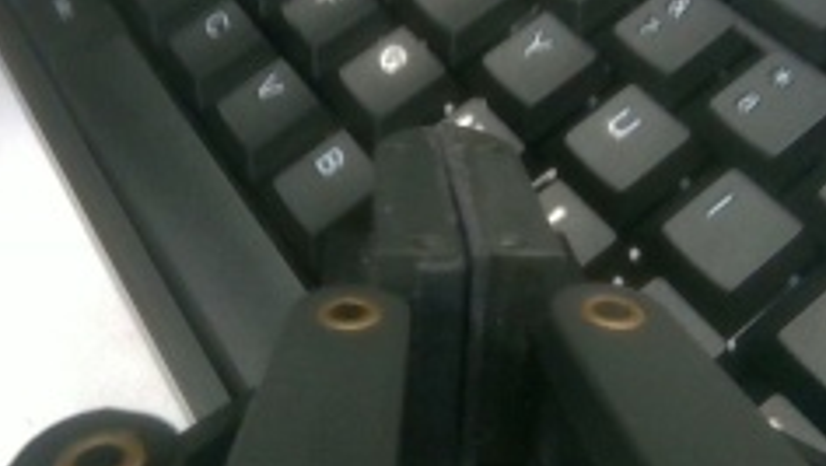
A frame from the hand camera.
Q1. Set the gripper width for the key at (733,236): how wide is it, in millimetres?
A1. 17 millimetres

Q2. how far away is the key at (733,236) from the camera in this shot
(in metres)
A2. 0.101 metres

